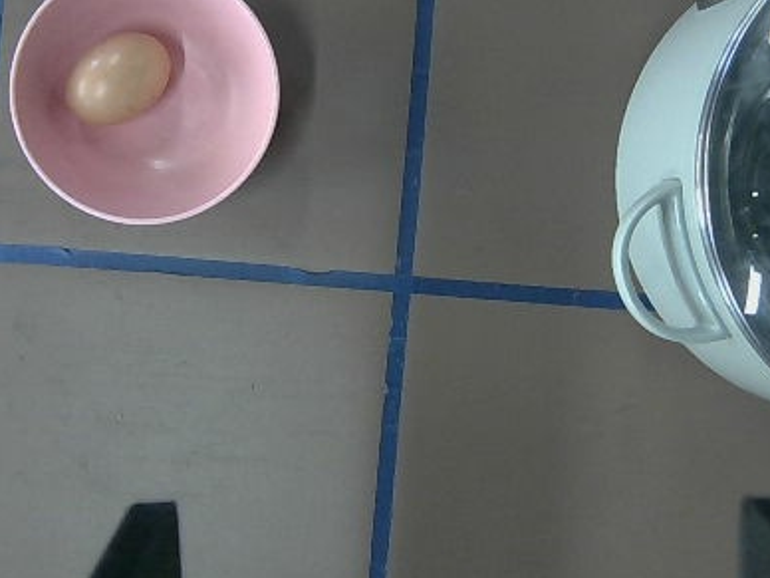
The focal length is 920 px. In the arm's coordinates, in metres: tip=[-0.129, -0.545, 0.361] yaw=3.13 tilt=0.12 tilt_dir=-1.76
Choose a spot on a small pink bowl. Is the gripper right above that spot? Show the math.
Small pink bowl: at (159, 167)
Going straight down, the gripper lands at: (391, 302)
Error right in the image ≈ -0.127 m
Error up in the image ≈ 0.078 m
Image right, in the arm's axes = (cos(yaw), sin(yaw)) = (cos(3.13), sin(3.13)) = (-1.000, 0.012)
Image up, in the arm's axes = (-sin(yaw), cos(yaw)) = (-0.012, -1.000)
Move = error right × image right + error up × image up = -0.127 × (-1.000, 0.012) + 0.078 × (-0.012, -1.000) = (0.126, -0.080) m
Goal = tip + move = (-0.129, -0.545) + (0.126, -0.080) = (-0.003, -0.625) m
Length of the move = √(0.126² + (-0.080)²) = 0.149 m
Lined up (within 0.02 m)? 0.149 ≥ 0.02, so no
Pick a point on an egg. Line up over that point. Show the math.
Egg: at (120, 78)
Going straight down, the gripper lands at: (391, 302)
Error right in the image ≈ -0.144 m
Error up in the image ≈ 0.125 m
Image right, in the arm's axes = (cos(yaw), sin(yaw)) = (cos(3.13), sin(3.13)) = (-1.000, 0.012)
Image up, in the arm's axes = (-sin(yaw), cos(yaw)) = (-0.012, -1.000)
Move = error right × image right + error up × image up = -0.144 × (-1.000, 0.012) + 0.125 × (-0.012, -1.000) = (0.142, -0.127) m
Goal = tip + move = (-0.129, -0.545) + (0.142, -0.127) = (0.013, -0.672) m
Length of the move = √(0.142² + (-0.127)²) = 0.191 m
Lined up before the move (within 0.02 m)? 0.191 ≥ 0.02, so no
